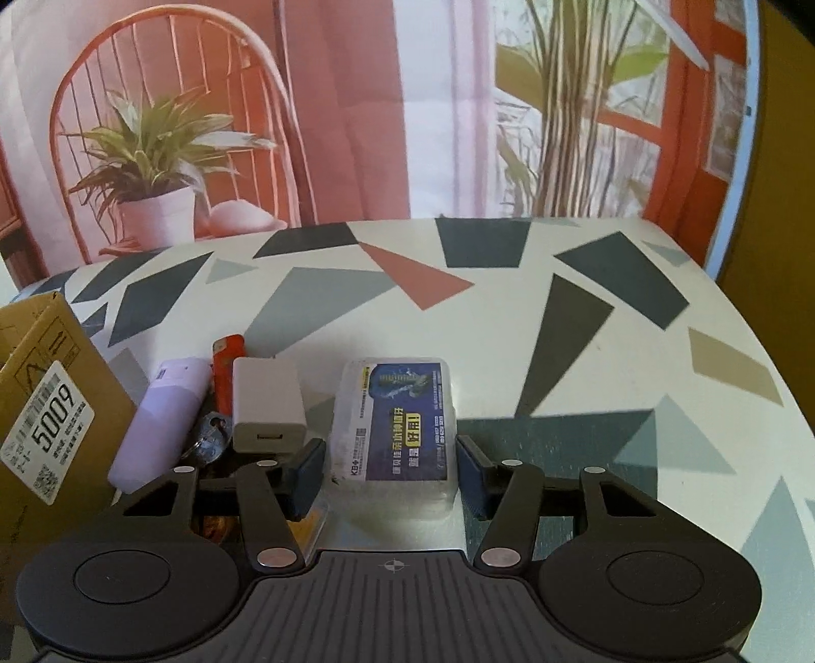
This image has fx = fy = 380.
Operator: Exceeds 1 cm in width: the blue label? True or false?
Robot: true
Operator: Given the white charger and the blue label, return the one farther from the camera.
Robot: white charger
Operator: distance the box at pixel (63, 424) and the white charger at pixel (267, 399)
[centimeters] Digits only.
Robot: 11.2
